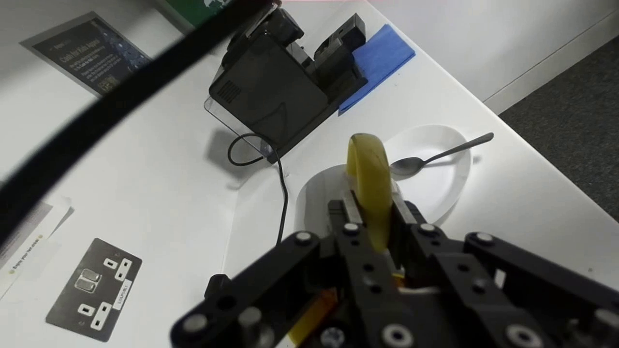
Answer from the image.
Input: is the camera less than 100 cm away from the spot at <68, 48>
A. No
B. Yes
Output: B
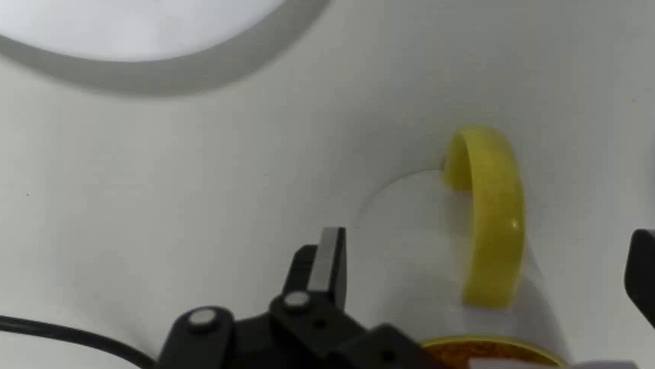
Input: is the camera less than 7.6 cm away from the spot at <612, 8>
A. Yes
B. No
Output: B
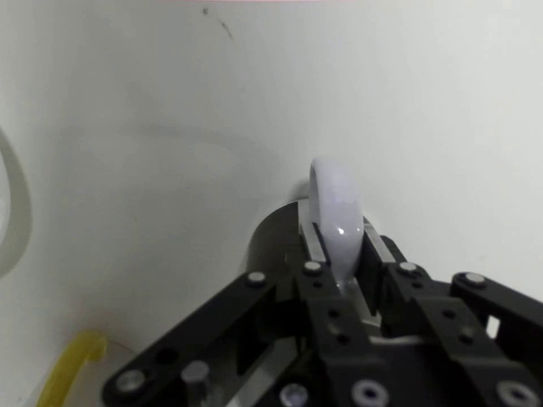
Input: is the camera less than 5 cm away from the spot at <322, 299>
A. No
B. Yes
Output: A
